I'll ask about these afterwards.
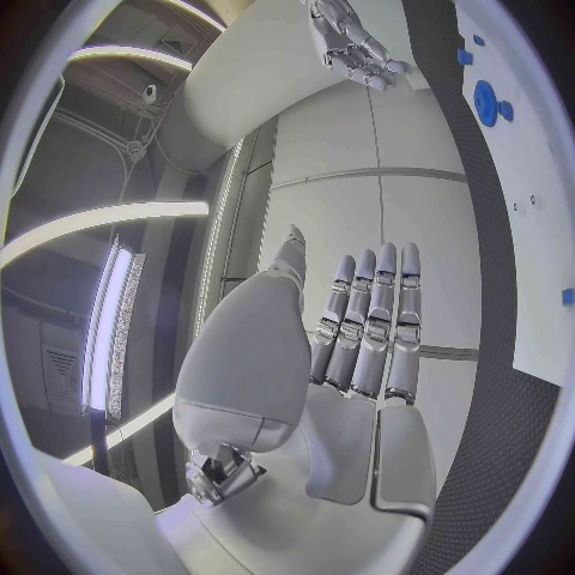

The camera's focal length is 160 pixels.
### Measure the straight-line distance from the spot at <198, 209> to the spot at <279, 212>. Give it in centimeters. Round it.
89 cm.

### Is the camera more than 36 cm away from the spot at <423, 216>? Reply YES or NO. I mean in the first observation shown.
YES.

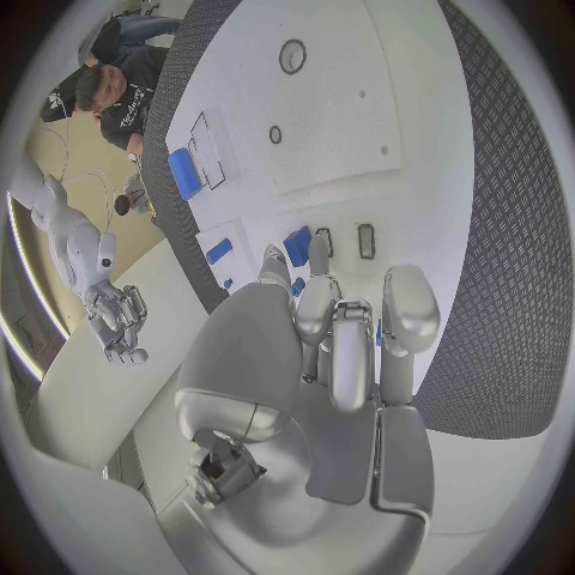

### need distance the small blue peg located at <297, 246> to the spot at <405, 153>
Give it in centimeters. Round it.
10 cm.

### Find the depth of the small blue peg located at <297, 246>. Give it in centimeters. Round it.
13 cm.

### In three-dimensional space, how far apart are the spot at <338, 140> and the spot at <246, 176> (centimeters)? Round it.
11 cm.

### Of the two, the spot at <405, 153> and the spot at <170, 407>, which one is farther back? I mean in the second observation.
The spot at <170, 407>.

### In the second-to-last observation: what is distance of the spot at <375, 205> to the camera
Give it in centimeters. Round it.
81 cm.

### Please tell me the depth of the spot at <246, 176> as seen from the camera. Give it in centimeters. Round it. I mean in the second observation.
16 cm.

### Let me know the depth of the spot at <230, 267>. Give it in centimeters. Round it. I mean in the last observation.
26 cm.

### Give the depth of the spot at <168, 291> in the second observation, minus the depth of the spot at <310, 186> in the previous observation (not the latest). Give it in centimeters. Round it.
21 cm.

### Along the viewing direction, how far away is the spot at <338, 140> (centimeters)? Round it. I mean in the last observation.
9 cm.

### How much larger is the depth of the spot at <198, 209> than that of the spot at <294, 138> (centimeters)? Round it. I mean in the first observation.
22 cm.

